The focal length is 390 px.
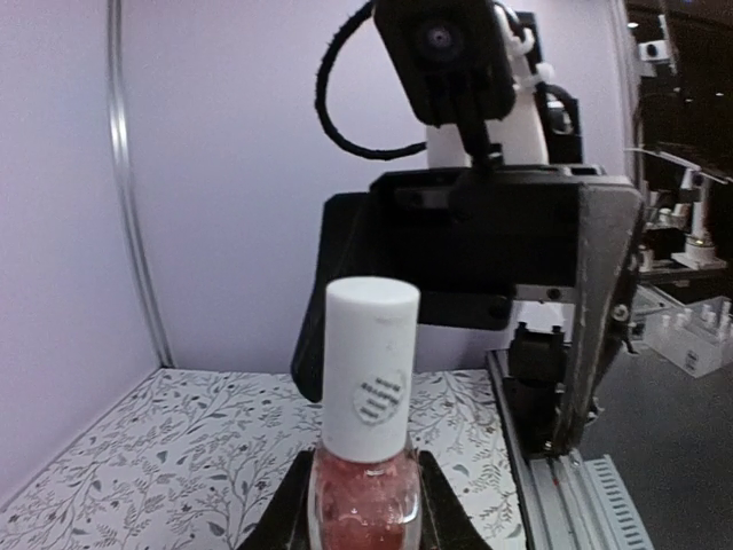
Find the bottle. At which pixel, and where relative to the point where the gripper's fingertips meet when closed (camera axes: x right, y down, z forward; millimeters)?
(367,487), offset (0, -14, -32)

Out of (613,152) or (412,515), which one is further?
(613,152)

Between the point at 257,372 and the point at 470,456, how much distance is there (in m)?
0.46

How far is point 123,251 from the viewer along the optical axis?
74.4 centimetres

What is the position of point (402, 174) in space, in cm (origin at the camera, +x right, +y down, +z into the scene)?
(1.7, -4.2, 16.7)

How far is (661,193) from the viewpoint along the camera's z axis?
1.912 ft

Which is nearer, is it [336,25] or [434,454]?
[434,454]

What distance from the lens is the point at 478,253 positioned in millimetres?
159

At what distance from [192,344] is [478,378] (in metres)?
0.62

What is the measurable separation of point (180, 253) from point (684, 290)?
1373 millimetres

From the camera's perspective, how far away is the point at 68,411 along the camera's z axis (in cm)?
54.0

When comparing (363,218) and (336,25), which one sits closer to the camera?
(363,218)

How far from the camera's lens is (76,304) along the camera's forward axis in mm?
601

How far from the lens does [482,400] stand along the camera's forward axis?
585mm

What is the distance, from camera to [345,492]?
62 millimetres

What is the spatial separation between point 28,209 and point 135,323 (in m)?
0.36

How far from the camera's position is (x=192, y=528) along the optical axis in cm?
36.9

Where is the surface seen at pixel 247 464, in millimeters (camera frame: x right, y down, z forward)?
(-162, 275, 488)
